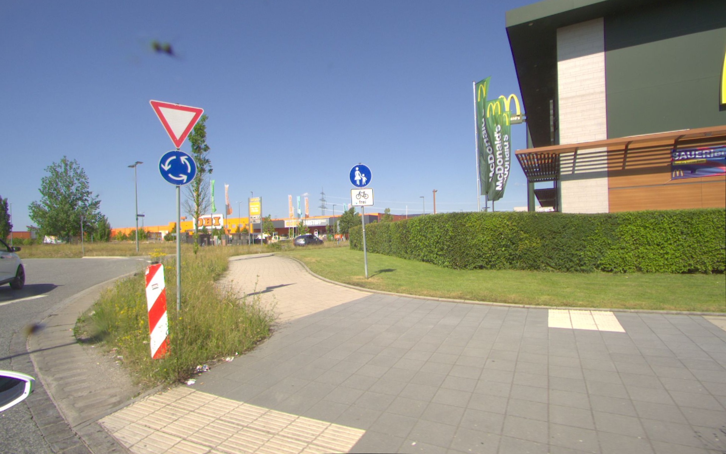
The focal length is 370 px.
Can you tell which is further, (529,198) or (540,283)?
(529,198)

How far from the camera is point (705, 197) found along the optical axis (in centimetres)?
1284

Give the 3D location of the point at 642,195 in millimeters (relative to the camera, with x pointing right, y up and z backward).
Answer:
(10239, 1344, -13614)

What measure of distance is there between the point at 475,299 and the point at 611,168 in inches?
425

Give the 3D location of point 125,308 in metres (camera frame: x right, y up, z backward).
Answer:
(-4.40, -1.32, -6.86)

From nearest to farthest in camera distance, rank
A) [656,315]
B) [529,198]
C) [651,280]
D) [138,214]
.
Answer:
[656,315]
[651,280]
[138,214]
[529,198]

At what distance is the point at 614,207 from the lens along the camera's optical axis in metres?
14.0

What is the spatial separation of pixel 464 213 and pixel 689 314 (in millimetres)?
6332

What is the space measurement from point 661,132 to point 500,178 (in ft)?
40.4

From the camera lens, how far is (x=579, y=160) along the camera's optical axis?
14.5 m

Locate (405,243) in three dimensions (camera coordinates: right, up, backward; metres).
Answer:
(1.74, -0.38, -15.48)

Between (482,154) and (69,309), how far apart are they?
21420mm

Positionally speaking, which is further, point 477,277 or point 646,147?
point 646,147

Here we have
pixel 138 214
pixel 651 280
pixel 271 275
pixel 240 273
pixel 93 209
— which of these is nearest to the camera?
pixel 651 280

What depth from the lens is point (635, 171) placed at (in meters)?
13.7

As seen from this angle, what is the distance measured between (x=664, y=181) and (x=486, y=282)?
9.63 meters

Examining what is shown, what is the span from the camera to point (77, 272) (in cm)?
1334

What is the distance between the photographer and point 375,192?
9.60 m

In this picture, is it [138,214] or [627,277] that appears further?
[138,214]

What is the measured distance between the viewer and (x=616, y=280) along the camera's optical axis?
826 cm

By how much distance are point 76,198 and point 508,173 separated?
1996 inches

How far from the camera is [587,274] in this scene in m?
9.36

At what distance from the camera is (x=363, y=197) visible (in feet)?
31.5
